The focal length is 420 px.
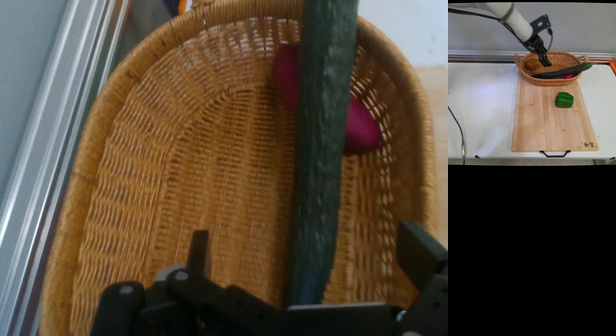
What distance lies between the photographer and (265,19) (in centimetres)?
36.4

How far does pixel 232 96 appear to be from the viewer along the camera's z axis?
0.403m

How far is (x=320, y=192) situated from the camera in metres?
0.264

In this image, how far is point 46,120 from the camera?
423mm

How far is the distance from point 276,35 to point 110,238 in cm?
22.5

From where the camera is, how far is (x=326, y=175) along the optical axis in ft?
0.862

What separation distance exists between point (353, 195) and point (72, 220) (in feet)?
0.728

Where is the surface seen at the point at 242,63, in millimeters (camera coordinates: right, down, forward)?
(17, -96, 394)

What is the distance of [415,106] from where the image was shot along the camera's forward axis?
0.284 meters

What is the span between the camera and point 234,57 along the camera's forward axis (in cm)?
39.0

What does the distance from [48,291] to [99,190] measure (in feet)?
0.294

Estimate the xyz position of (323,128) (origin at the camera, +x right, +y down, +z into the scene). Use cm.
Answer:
(6.1, -2.4, 25.9)

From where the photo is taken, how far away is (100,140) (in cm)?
35.6

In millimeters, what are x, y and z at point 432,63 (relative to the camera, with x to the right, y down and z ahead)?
(182, -91, 375)

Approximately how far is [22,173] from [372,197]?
314 mm

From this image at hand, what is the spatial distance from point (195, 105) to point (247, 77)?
0.055 m

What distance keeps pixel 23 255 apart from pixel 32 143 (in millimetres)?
107

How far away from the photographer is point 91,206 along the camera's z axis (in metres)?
0.349
